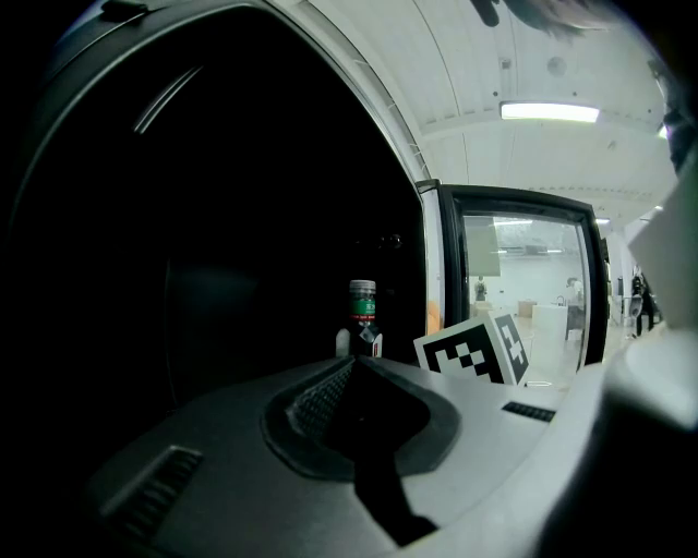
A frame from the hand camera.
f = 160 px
Query: How far into the scene is the spot at pixel x=353, y=305, counting from the camera (m)?
Result: 0.235
Query: Farther one, the spot at pixel x=362, y=361 or the bottle at x=363, y=322?
Result: bottle at x=363, y=322
Query: Depth order question: does the spot at pixel x=466, y=278 come after the spot at pixel x=387, y=137 going away from the camera? (Y/N)
Result: Y
Query: Depth estimate for the spot at pixel x=490, y=262, please. Report lengths in m.
Result: 0.236
